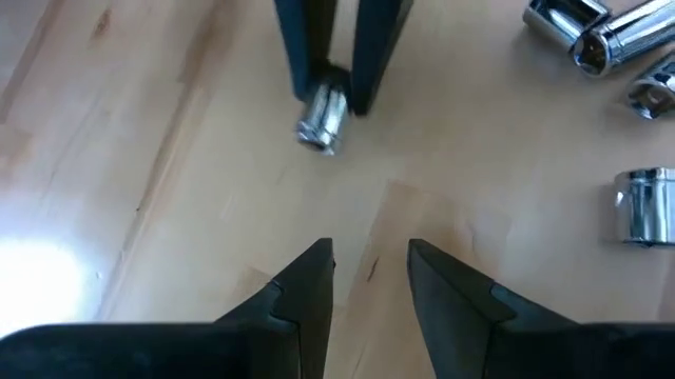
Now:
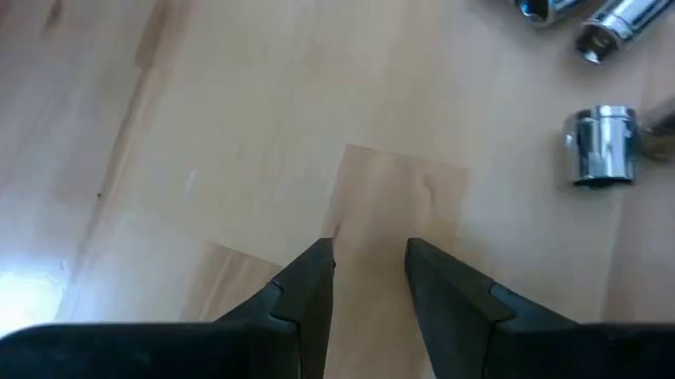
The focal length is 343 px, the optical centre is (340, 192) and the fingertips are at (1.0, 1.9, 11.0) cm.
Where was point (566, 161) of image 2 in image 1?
[614, 218]
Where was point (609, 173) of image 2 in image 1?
[662, 237]
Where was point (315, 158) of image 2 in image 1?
[357, 190]
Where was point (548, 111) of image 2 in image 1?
[597, 165]
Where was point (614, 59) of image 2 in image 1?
[669, 116]
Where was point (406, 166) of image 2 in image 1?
[448, 207]
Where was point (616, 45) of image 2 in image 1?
[671, 102]
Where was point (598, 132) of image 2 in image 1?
[653, 195]
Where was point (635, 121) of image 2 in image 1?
out of view
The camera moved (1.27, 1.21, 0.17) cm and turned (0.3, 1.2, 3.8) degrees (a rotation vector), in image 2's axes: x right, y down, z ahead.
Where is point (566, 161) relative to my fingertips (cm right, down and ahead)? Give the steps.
Same point in image 1: (614, 218)
Lens distortion: small
Corrected for the turn = (614, 218) rotated by (-0.3, -1.2, -3.8) degrees = (604, 202)
Parallax in y = 202 - 161 = 41 px
Pixels from centre = 202 - 192 = 10 px
Depth = (focal length · move down - pixels from centre · move ahead) / parallax = (343 · 1.21 - 10 · 0.17) / 41 = (415.03 - 1.7) / 41 = 413.33 / 41 = 10.1 cm
Right of the camera = (x - centre x) · depth / focal length = (566 - 340) · 10.1 / 343 = 6.7 cm
Down from the camera = (y - centre y) · depth / focal length = (161 - 192) · 10.1 / 343 = -0.9 cm
Offset = (right, down, depth) - fingertips = (6.7, -0.9, 10.1) - (1.0, 1.9, 11.0) = (5.7, -2.8, -0.9) cm
Between the fingers? no
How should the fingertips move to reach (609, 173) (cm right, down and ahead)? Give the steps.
Same point in image 1: (662, 237)
Lens distortion: small
Corrected for the turn = (662, 237) rotated by (-0.3, -1.2, -3.8) degrees = (651, 217)
Parallax in y = 217 - 173 = 44 px
Pixels from centre = 217 - 192 = 25 px
Depth = (focal length · move down - pixels from centre · move ahead) / parallax = (343 · 1.21 - 25 · 0.17) / 44 = (415.03 - 4.25) / 44 = 410.78 / 44 = 9.3 cm
Right of the camera = (x - centre x) · depth / focal length = (609 - 340) · 9.3 / 343 = 7.3 cm
Down from the camera = (y - centre y) · depth / focal length = (173 - 192) · 9.3 / 343 = -0.5 cm
Offset = (right, down, depth) - fingertips = (7.3, -0.5, 9.3) - (1.0, 1.9, 11.0) = (6.3, -2.4, -1.7) cm
Between the fingers? no
